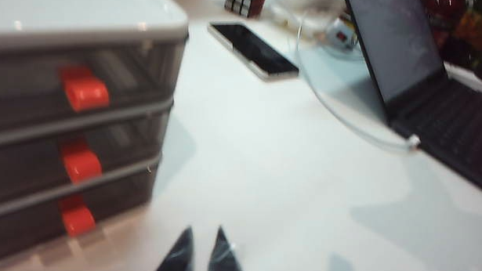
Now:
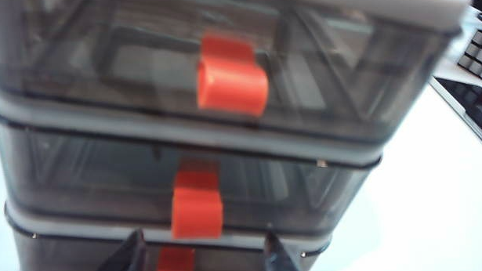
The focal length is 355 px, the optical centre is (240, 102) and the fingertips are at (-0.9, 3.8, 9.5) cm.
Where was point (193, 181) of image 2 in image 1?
[73, 150]
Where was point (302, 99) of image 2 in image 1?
[124, 84]
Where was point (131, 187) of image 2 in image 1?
[35, 168]
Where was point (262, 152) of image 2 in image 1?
[111, 121]
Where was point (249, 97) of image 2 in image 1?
[100, 96]
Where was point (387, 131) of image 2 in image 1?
[172, 87]
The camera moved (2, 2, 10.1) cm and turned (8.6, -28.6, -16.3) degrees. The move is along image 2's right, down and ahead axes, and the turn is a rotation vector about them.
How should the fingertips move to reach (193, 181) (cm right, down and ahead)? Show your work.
Same point in image 1: (73, 150)
Lens distortion: small
Corrected for the turn = (73, 150) rotated by (-8.6, 28.6, 16.3) degrees = (244, 177)
Shift in x = 244 − 193 = 51 px
Pixels from centre = 244 − 240 = 4 px
Depth = (focal length × move right − pixels from centre × move ahead) ÷ shift = (355 × 2 − 4 × 10.1) ÷ 51 = (710 − 40.4) ÷ 51 = 669.6 ÷ 51 = 13.1 cm
Right of the camera = (x − centre x) × depth ÷ focal length = (193 − 240) × 13.1 ÷ 355 = -1.7 cm
Down from the camera = (y − centre y) × depth ÷ focal length = (181 − 102) × 13.1 ÷ 355 = 2.9 cm
Offset = (right, down, depth) − fingertips = (-1.7, 2.9, 13.1) − (-0.9, 3.8, 9.5) = (-0.8, -0.9, 3.6) cm
If I closed now, would that point be between the fingertips? no
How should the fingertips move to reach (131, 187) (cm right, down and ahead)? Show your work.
Same point in image 1: (35, 168)
Lens distortion: small
Corrected for the turn = (35, 168) rotated by (-8.6, 28.6, 16.3) degrees = (211, 181)
Shift in x = 211 − 131 = 80 px
Pixels from centre = 211 − 240 = -29 px
Depth = (focal length × move right − pixels from centre × move ahead) ÷ shift = (355 × 2 − (-29) × 10.1) ÷ 80 = (710 − (-292.9)) ÷ 80 = 1002.9 ÷ 80 = 12.5 cm
Right of the camera = (x − centre x) × depth ÷ focal length = (131 − 240) × 12.5 ÷ 355 = -3.8 cm
Down from the camera = (y − centre y) × depth ÷ focal length = (187 − 102) × 12.5 ÷ 355 = 3.0 cm
Offset = (right, down, depth) − fingertips = (-3.8, 3.0, 12.5) − (-0.9, 3.8, 9.5) = (-2.9, -0.8, 3.0) cm
If I closed now, would that point be between the fingertips? no
